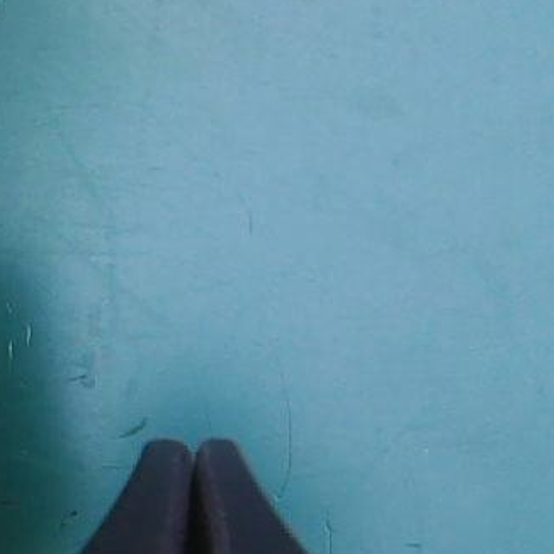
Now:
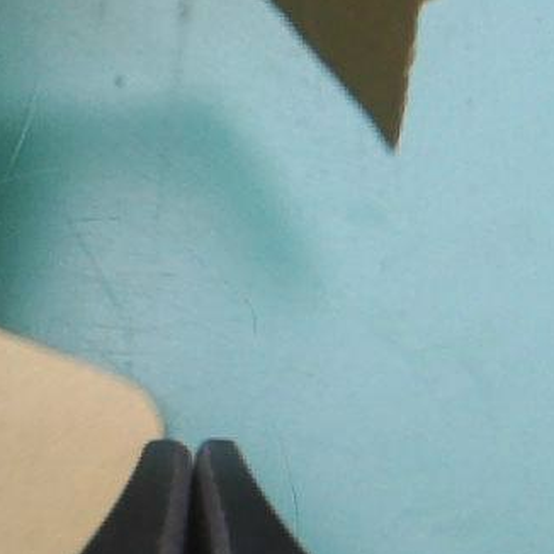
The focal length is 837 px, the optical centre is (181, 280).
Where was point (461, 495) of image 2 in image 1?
[469, 409]
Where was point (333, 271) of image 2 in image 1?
[339, 167]
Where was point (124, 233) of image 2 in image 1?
[109, 122]
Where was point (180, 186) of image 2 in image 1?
[172, 70]
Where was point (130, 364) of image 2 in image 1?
[114, 266]
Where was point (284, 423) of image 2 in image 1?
[281, 332]
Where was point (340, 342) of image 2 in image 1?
[344, 245]
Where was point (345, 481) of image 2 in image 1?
[345, 394]
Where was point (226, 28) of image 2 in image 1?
out of view
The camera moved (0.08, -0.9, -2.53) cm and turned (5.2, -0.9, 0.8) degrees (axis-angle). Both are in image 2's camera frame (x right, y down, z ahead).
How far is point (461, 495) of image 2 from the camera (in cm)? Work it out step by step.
Same point in image 1: (469, 409)
Lens distortion: small
Corrected for the turn = (469, 409) rotated by (-5.2, 0.9, -0.8) degrees = (492, 485)
Parallax in x = 492 − 461 = 31 px
Pixels from centre = 492 − 181 = 311 px
Depth = (focal length × move right − pixels from centre × move ahead) ÷ parallax = (837 × 0.08 − 311 × (-2.53)) ÷ 31 = (66.96 − (-786.83)) ÷ 31 = 853.79 ÷ 31 = 27.5 cm
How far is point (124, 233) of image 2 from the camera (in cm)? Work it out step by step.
Same point in image 1: (109, 122)
Lens distortion: small
Corrected for the turn = (109, 122) rotated by (-5.2, 0.9, -0.8) degrees = (121, 201)
Parallax in y = 201 − 233 = -32 px
Pixels from centre = 201 − 280 = -79 px
Depth = (focal length × move down − pixels from centre × move ahead) ÷ parallax = (837 × (-0.9) − (-79) × (-2.53)) ÷ (-32) = (-753.3 − 199.87) ÷ (-32) = -953.17 ÷ (-32) = 29.8 cm
